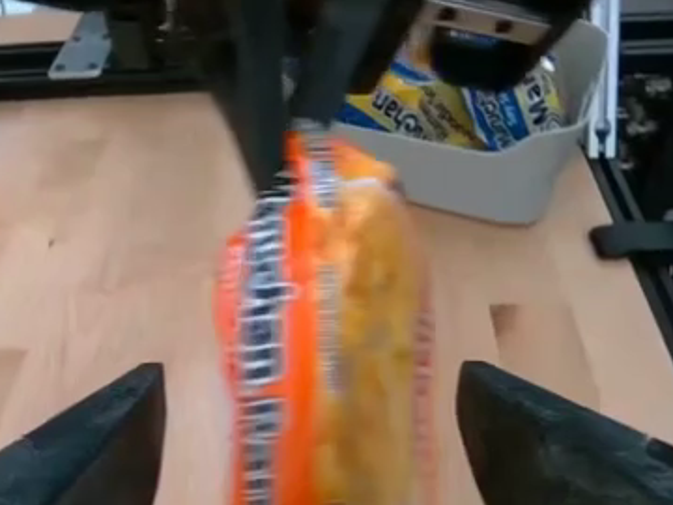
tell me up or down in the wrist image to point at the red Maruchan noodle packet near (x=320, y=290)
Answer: up
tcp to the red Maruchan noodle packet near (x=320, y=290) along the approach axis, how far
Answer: 1.4 centimetres
